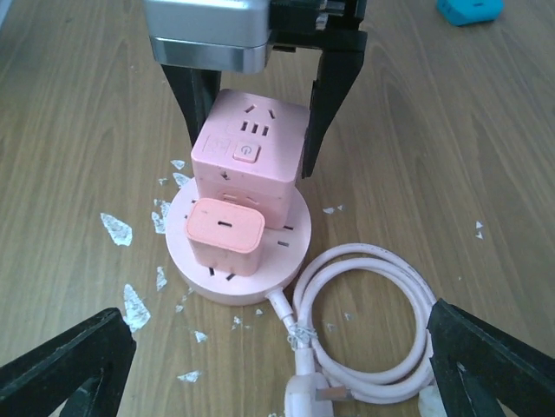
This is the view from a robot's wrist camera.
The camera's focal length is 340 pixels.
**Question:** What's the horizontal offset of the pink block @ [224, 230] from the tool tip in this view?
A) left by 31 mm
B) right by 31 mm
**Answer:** A

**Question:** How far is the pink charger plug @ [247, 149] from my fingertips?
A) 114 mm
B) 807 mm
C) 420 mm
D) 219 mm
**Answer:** A

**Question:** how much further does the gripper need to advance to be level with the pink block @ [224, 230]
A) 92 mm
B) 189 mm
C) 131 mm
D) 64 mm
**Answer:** A

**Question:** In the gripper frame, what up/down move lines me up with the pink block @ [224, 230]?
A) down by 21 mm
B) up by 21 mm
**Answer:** A

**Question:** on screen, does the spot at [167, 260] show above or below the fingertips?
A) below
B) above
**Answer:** B

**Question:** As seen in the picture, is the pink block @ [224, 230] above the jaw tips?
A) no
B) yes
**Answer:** B

